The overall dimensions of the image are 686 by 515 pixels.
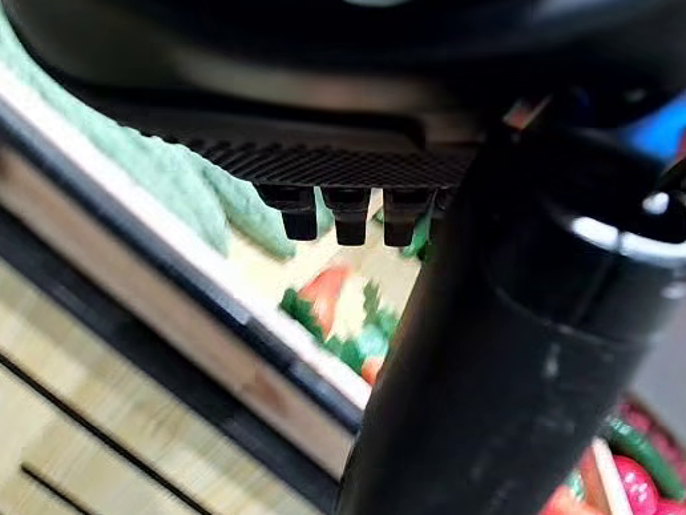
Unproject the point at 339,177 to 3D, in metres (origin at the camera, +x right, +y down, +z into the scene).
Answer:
(0.000, -0.016, 0.085)

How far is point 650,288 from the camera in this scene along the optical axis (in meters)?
0.040

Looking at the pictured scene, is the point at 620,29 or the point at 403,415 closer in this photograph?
the point at 620,29

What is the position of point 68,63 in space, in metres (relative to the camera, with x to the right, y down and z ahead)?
(-0.033, -0.023, 0.055)

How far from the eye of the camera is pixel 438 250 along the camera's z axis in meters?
0.055

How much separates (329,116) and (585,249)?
3.5cm

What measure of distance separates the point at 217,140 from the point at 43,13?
2.4 centimetres

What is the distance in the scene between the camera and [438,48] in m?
0.042

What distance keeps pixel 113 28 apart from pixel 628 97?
0.057 meters

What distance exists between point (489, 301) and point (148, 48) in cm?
4.8

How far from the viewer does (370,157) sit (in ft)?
0.226

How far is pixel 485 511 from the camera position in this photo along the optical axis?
58 millimetres

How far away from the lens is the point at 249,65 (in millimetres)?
48

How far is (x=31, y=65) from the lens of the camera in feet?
0.918

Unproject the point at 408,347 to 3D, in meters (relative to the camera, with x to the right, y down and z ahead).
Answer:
(0.010, 0.014, 0.059)

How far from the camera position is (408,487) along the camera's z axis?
6.1cm

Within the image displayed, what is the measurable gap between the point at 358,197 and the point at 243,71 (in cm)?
7.1

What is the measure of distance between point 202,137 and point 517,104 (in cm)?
4.6

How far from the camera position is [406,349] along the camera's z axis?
0.196ft
